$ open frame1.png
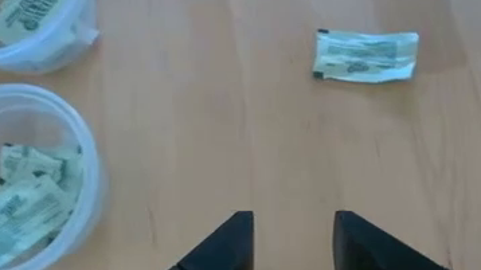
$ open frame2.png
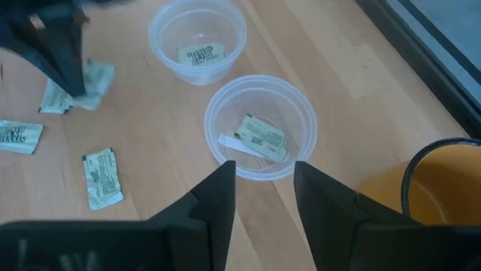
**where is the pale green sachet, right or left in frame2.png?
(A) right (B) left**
B

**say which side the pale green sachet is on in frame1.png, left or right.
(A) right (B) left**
A

